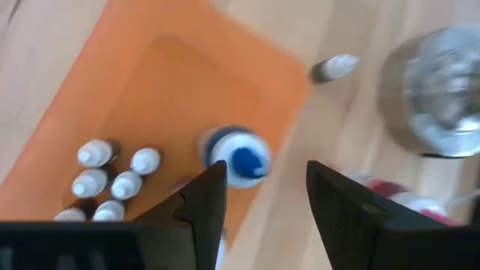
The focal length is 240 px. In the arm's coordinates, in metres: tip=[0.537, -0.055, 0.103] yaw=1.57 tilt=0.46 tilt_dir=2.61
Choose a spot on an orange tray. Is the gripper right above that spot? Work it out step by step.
Orange tray: pixel (175, 74)
Going straight down, the gripper lands at: (260, 176)
Error right in the image ≈ -0.041 m
Error up in the image ≈ 0.074 m
Image right, in the arm's axes = (cos(yaw), sin(yaw)) = (cos(1.57), sin(1.57)) = (0.001, 1.000)
Image up, in the arm's axes = (-sin(yaw), cos(yaw)) = (-1.000, 0.001)
Move = error right × image right + error up × image up = -0.041 × (0.001, 1.000) + 0.074 × (-1.000, 0.001) = (-0.074, -0.041) m
Goal = tip + move = (0.537, -0.055) + (-0.074, -0.041) = (0.463, -0.096) m
Length of the move = √((-0.074)² + (-0.041)²) = 0.085 m
Lined up (within 0.02 m)? 0.085 ≥ 0.02, so no
